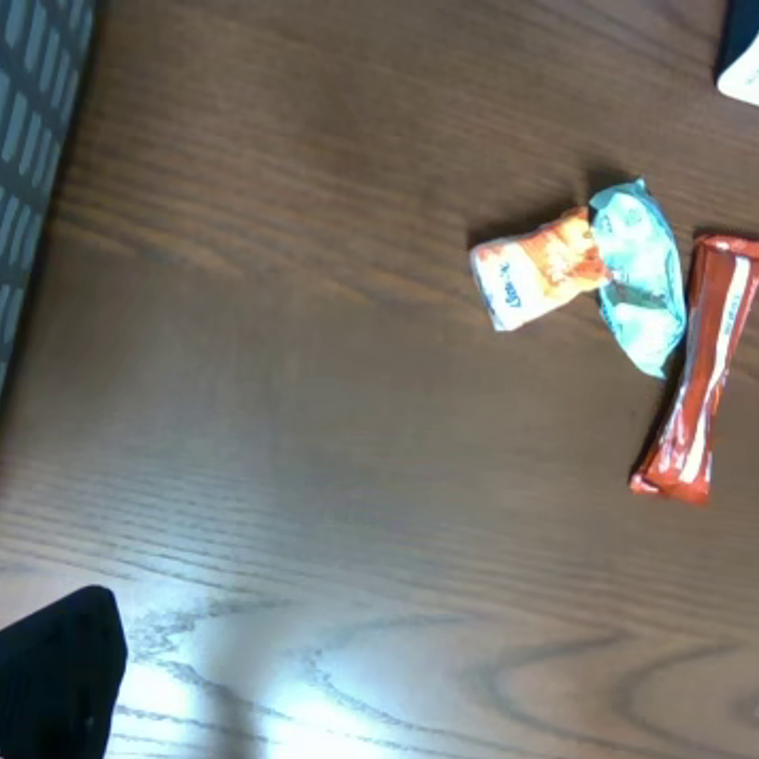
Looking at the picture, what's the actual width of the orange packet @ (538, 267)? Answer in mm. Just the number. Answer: 45
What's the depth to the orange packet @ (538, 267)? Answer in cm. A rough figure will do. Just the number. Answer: 40
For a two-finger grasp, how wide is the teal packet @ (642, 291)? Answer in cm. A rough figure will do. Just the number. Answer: 4
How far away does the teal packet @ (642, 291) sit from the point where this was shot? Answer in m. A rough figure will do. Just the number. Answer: 0.41
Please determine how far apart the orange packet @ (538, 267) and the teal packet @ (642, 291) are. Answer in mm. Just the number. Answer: 65
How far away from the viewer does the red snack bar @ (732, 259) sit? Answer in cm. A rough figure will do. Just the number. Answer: 45
